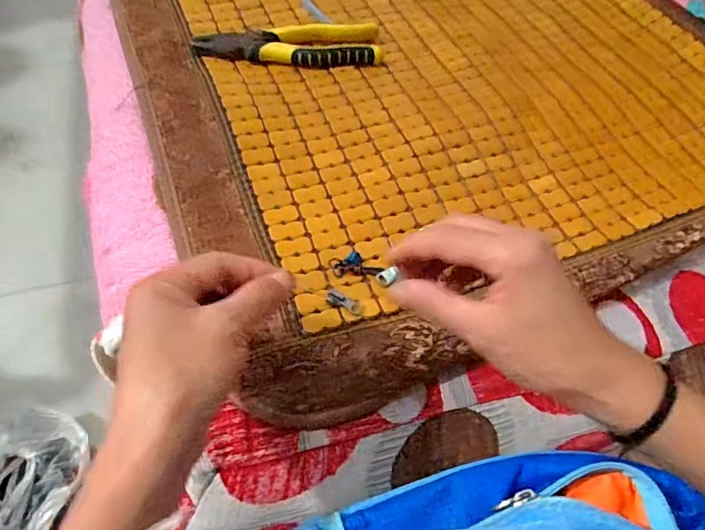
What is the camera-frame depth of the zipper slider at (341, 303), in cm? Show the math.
Edge pixels: (326, 294), (361, 312)
Real size parallel to the image plane ≈ 2.9 cm
Size in pixels = √((361 − 326)² + (312 − 294)²) = 39 px
Focal length ≈ 510 px
Distance from the camera = focal length × real size / size in pixels = 510 × 2.9 / 39 = 37.9 cm
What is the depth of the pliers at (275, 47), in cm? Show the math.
Edge pixels: (191, 45), (379, 47)
Real size parallel to the image plane ≈ 19.4 cm
Size in pixels = √((379 − 191)² + (47 − 45)²) = 188 px
Distance from the camera = focal length × real size / size in pixels = 510 × 19.4 / 188 = 52.6 cm
